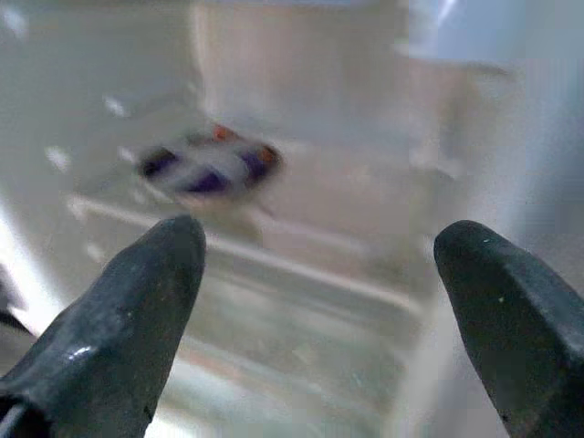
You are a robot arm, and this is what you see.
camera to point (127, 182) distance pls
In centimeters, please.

38.3

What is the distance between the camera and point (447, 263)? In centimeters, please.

9.5

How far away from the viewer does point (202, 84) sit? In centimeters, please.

46.1

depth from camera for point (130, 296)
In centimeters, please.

6.3

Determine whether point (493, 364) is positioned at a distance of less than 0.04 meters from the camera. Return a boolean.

False

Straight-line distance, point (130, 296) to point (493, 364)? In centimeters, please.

7.2

